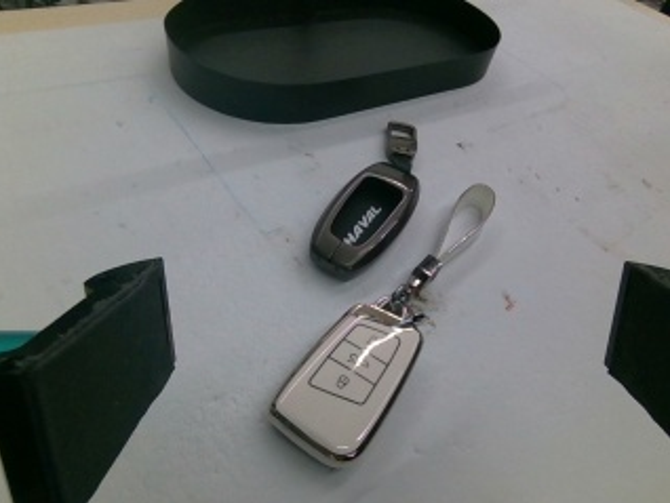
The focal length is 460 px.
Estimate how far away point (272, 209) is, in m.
0.260
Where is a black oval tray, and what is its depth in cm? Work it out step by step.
Pixel: (289, 59)
Edge pixels: (171, 61), (489, 61)
Size in pixels = 489 - 171 = 318 px
Physical size ~ 25.4 cm
Depth = focal length * physical size / size in pixels = 460 * 25.4 / 318 = 36.7 cm
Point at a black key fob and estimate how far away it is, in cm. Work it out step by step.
Pixel: (363, 219)
Edge pixels: (349, 184), (403, 225)
Size in pixels = sqrt((403 - 349)**2 + (225 - 184)**2) = 68 px
Physical size ~ 3.8 cm
Depth = focal length * physical size / size in pixels = 460 * 3.8 / 68 = 25.7 cm
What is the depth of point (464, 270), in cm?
25.4
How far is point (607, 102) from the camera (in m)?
0.423
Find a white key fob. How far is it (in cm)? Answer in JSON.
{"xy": [336, 398], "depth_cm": 17.5}
